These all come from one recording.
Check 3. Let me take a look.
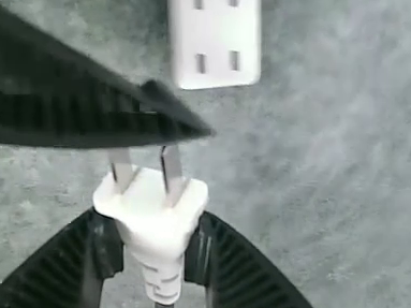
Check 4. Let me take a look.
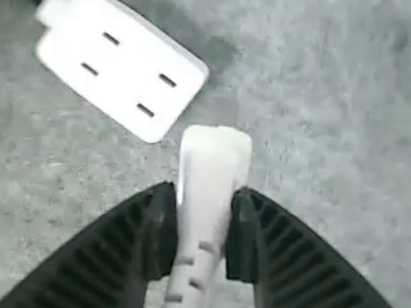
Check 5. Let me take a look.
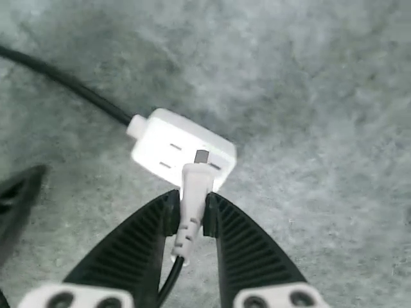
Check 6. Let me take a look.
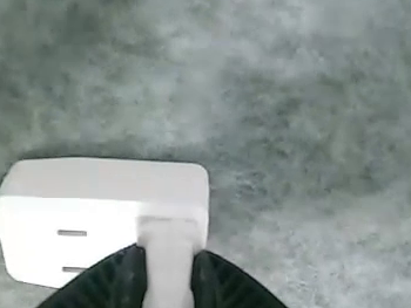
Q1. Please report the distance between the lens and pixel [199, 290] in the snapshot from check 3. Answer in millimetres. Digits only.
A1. 241

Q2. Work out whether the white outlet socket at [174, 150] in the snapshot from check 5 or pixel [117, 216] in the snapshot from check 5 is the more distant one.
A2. pixel [117, 216] in the snapshot from check 5

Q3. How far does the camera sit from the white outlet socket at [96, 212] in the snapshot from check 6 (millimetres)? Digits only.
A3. 124

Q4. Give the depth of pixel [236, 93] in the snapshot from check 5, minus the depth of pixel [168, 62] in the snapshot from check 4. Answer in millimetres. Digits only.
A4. -42

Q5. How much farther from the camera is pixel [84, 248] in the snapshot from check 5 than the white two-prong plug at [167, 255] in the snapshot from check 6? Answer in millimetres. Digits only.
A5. 84

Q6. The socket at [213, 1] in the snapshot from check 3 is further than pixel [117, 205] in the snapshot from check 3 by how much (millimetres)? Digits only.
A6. 48

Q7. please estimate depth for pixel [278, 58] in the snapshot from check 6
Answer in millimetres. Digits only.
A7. 118

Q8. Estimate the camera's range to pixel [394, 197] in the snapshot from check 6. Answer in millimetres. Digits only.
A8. 135

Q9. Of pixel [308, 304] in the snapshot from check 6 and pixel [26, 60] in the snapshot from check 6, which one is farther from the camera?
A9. pixel [308, 304] in the snapshot from check 6

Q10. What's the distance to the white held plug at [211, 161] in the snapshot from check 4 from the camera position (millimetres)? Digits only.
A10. 120

